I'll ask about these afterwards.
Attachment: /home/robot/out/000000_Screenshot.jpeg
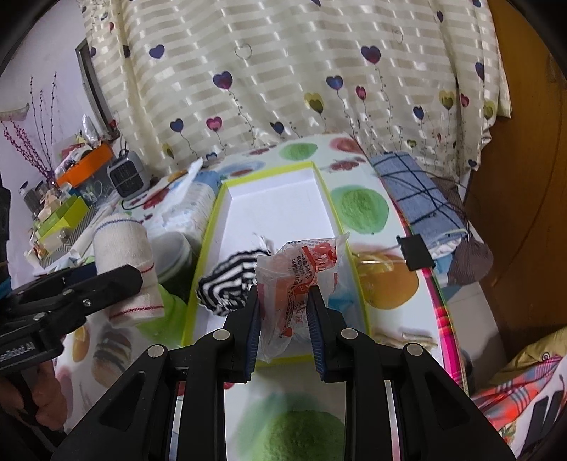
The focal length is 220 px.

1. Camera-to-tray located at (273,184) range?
approx. 0.350 metres
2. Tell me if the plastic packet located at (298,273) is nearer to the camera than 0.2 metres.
yes
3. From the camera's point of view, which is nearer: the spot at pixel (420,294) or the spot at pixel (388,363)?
the spot at pixel (388,363)
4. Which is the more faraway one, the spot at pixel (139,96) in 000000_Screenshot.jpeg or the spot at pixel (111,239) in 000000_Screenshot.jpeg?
the spot at pixel (139,96) in 000000_Screenshot.jpeg
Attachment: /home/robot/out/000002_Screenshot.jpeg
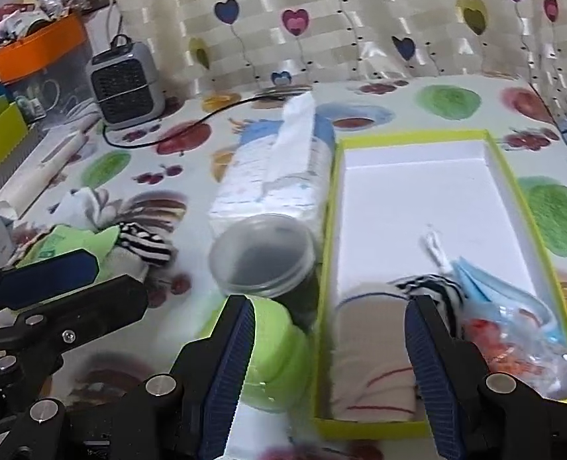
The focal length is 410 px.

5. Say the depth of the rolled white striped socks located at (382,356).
approx. 0.193 metres
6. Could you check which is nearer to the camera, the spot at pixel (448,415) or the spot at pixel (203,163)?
the spot at pixel (448,415)
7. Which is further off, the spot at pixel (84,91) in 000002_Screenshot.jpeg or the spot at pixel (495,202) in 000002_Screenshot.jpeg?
the spot at pixel (84,91) in 000002_Screenshot.jpeg
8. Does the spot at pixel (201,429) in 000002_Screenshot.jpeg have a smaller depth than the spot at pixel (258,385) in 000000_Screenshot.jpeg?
yes
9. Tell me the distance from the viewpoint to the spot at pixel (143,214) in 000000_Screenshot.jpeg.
approx. 0.437 metres
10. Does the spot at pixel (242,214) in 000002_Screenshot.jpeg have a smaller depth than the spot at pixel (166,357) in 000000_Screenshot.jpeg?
no
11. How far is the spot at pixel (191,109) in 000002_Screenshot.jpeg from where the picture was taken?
approx. 0.634 metres
